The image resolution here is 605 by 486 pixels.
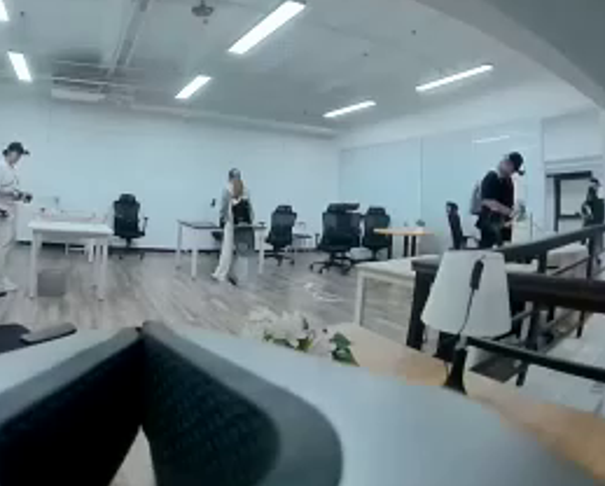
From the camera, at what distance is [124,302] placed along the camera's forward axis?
10.933 feet

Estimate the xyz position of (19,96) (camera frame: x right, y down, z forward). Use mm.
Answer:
(-4405, -2205, 4013)

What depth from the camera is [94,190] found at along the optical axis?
497.6cm

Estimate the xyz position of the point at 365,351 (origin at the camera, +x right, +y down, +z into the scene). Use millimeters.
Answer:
(210, 348, 1240)

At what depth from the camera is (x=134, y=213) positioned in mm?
5344

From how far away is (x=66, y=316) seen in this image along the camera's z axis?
2.66 metres

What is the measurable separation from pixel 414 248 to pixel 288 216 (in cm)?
215.2

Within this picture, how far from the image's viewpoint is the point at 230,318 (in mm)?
3503

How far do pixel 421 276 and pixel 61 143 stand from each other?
5446 millimetres

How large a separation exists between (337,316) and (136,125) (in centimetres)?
420.8

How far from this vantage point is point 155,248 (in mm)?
5691

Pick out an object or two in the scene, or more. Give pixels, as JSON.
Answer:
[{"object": "flower", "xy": [304, 335]}]

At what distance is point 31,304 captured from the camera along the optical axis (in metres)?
2.64

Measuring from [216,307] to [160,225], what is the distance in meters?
2.58

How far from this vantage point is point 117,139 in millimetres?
5035
